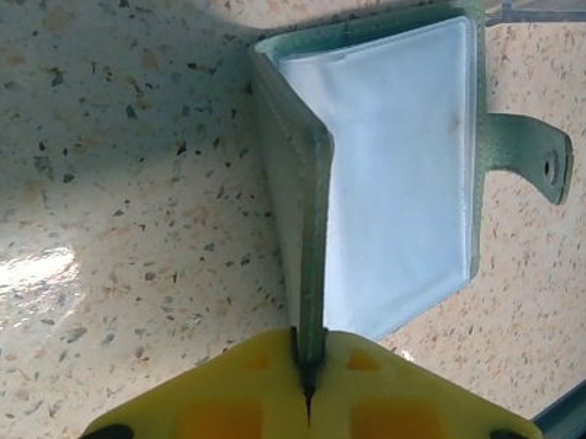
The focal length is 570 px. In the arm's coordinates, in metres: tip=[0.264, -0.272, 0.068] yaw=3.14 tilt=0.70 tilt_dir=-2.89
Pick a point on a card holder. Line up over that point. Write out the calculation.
Card holder: at (397, 173)
Spot straight below the gripper: (161, 244)
Offset right in the image ~ 0.073 m
Offset up in the image ~ 0.004 m
Image right, in the arm's axes = (cos(yaw), sin(yaw)) = (cos(3.14), sin(3.14)) = (-1.000, 0.002)
Image up, in the arm's axes = (-sin(yaw), cos(yaw)) = (-0.002, -1.000)
Move = offset right * image right + offset up * image up = 0.073 * (-1.000, 0.002) + 0.004 * (-0.002, -1.000) = (-0.073, -0.004) m
New position = tip + move = (0.264, -0.272) + (-0.073, -0.004) = (0.191, -0.276) m
Distance to move = sqrt((-0.073)**2 + (-0.004)**2) = 0.073 m
Lined up before the move (within 0.02 m)? 0.073 >= 0.02, so no
